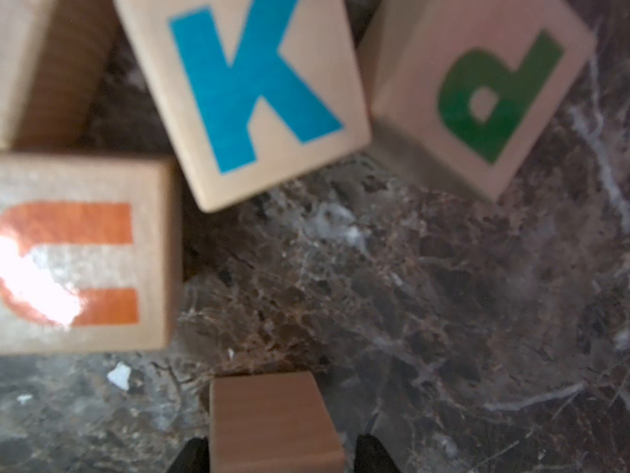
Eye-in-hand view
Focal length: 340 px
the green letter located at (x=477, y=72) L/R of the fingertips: right
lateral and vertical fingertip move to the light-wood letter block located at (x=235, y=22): 0.6 cm to the left / 9.4 cm up
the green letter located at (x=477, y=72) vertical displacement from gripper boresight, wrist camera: 8.8 cm up
